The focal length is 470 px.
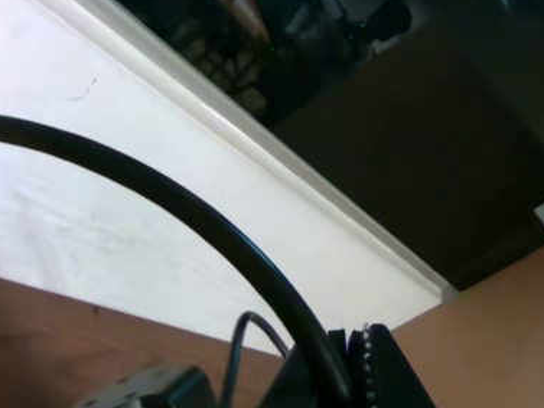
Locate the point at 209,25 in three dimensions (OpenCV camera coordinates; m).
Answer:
(-0.069, -0.205, 0.544)

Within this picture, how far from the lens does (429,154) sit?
30.36 inches

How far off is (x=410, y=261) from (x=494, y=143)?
0.291 m

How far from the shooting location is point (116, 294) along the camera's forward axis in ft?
2.493

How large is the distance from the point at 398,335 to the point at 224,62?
81.8 cm

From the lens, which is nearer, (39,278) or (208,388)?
(208,388)

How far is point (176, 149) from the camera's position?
1.866ft

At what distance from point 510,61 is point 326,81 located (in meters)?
0.288

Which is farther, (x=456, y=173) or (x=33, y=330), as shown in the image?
(x=456, y=173)

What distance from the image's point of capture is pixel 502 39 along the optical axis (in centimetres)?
62.1

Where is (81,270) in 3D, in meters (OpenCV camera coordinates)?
(-0.258, 0.091, 0.699)

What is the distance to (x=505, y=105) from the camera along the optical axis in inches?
28.36

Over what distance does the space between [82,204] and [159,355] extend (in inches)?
12.82

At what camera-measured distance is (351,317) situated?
103.3 centimetres

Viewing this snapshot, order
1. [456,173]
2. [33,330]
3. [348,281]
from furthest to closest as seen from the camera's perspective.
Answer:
[348,281], [456,173], [33,330]

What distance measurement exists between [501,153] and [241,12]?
1.771 feet

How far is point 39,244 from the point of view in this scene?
0.640 m

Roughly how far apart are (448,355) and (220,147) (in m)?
0.763

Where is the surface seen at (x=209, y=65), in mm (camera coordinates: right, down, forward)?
(-73, -169, 582)

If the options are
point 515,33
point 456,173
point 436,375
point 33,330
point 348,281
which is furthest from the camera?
point 436,375

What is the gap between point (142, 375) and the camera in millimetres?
298

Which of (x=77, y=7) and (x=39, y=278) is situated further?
(x=39, y=278)

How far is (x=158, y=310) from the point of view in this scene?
823 mm
